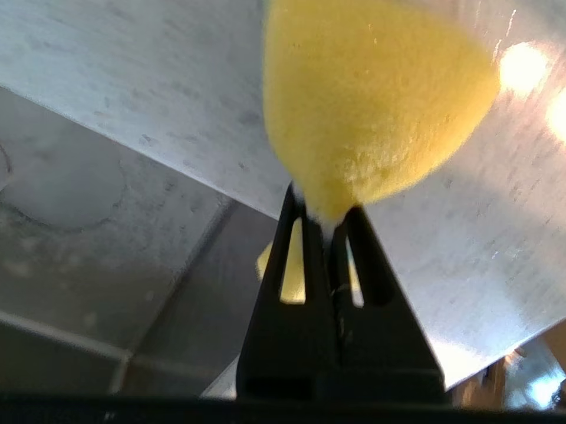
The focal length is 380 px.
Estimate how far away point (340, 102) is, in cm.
9.2
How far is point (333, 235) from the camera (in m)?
0.10
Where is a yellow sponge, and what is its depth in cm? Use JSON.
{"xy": [381, 80], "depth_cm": 9.2}
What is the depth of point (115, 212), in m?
0.39
